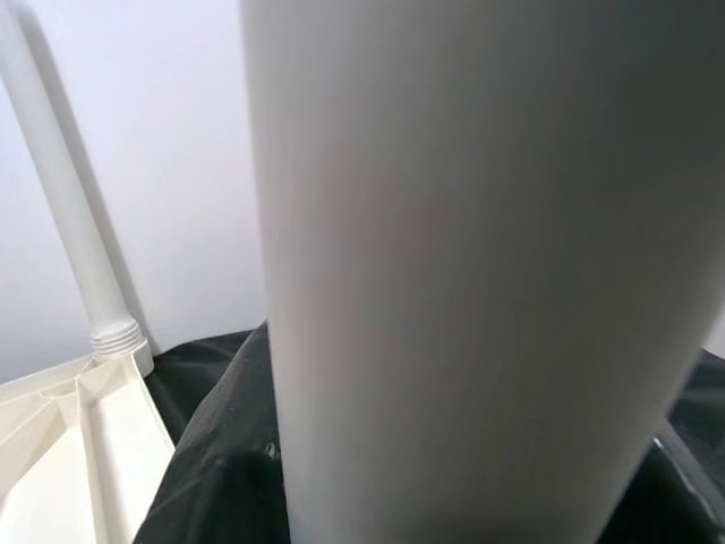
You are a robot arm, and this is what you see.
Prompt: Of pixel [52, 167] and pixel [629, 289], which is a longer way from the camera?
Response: pixel [52, 167]

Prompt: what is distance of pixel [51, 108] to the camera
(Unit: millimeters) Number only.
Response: 547

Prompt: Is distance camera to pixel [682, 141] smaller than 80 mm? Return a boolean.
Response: true

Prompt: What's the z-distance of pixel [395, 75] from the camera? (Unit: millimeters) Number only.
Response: 44

